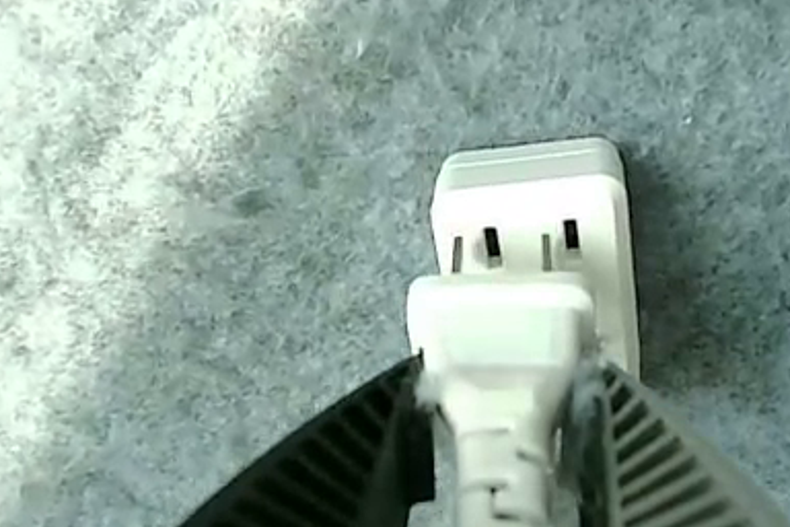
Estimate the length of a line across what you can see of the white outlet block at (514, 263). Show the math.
Real span ≈ 3.0 cm
Opposite edges: (439, 270), (632, 254)
Span in pixels = √((632 - 439)² + (270 - 254)²) = 194 px
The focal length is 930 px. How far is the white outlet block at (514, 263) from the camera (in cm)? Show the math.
Distance = focal length × real span / span in pixels = 930 × 3.0 / 194 = 14.4 cm
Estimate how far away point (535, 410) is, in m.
0.118
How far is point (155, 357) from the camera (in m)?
0.174
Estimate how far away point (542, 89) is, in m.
0.150
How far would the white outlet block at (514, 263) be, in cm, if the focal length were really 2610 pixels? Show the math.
Distance = focal length × real span / span in pixels = 2610 × 3.0 / 194 = 40.4 cm
